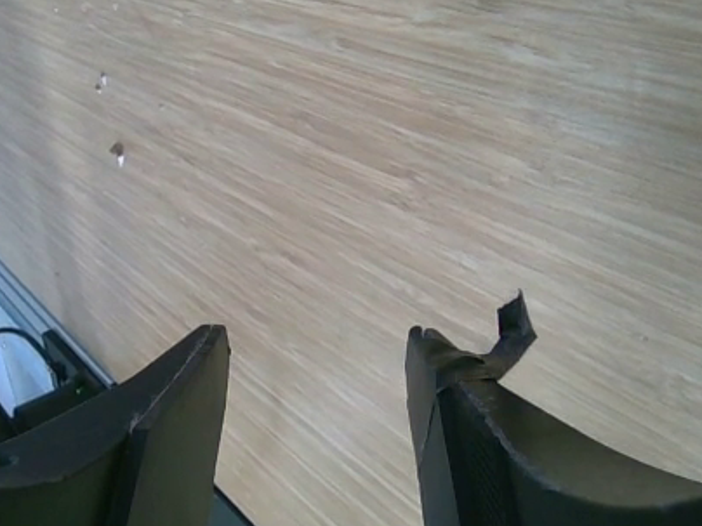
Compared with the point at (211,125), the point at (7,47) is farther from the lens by 17 centimetres.
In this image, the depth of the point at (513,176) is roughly 21 centimetres.
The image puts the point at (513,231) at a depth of 22 centimetres.
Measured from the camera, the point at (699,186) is 17 centimetres away.
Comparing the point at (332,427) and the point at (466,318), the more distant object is the point at (332,427).
